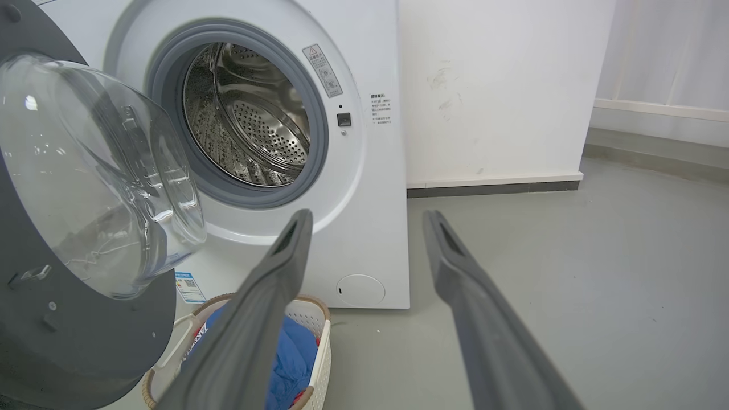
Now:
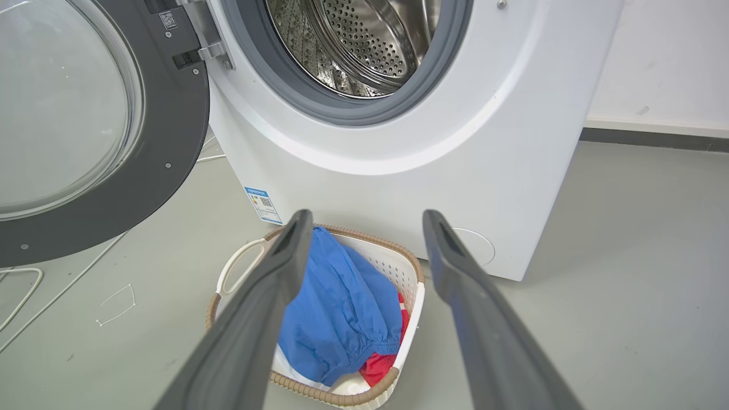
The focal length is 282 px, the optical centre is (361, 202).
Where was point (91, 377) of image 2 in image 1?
out of view
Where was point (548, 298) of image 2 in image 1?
[433, 319]
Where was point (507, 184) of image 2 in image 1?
[377, 236]
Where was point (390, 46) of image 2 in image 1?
[293, 142]
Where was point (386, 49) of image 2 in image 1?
[289, 145]
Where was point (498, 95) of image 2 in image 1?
[356, 181]
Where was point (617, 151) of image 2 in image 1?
[472, 202]
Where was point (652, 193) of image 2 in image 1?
[496, 228]
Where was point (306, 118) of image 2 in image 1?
[225, 206]
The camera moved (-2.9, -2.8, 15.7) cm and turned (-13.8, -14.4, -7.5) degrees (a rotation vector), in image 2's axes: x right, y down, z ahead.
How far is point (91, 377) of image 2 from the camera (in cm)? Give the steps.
In image 1: out of view, so can't triangulate
Depth ≈ 52.3 cm
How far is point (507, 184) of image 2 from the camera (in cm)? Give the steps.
In image 1: (377, 236)
Lens distortion: small
Without the rotation = (377, 236) rotated by (13.8, 14.4, 7.5) degrees = (450, 174)
Shift in x = 450 − 507 = -57 px
Pixels from centre = 450 − 361 = 89 px
Depth = (focal length × move right − pixels from centre × move ahead) ÷ shift = (282 × (-2.9) − 89 × 15.7) ÷ (-57) = (-817.8 − 1397.3) ÷ (-57) = -2215.1 ÷ (-57) = 38.9 cm
